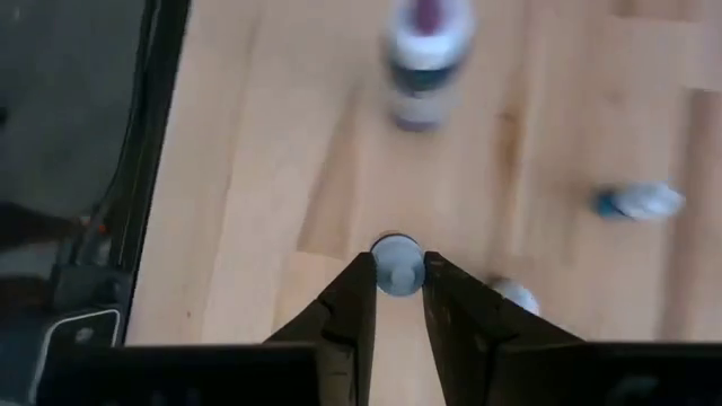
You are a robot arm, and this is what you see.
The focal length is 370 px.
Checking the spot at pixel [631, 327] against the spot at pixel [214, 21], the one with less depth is the spot at pixel [631, 327].
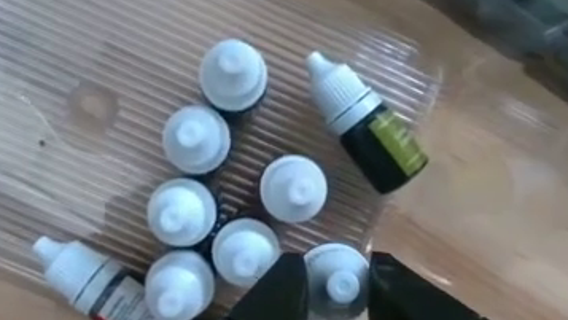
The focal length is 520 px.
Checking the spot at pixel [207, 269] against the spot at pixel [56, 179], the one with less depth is the spot at pixel [207, 269].
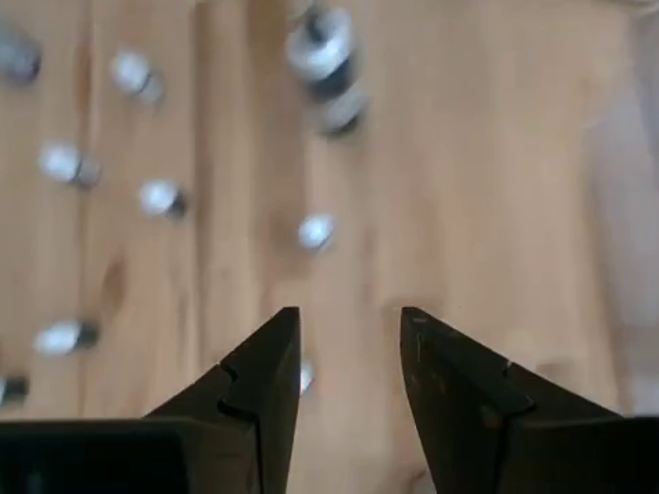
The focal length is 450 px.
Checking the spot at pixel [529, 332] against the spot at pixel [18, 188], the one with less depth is the spot at pixel [529, 332].
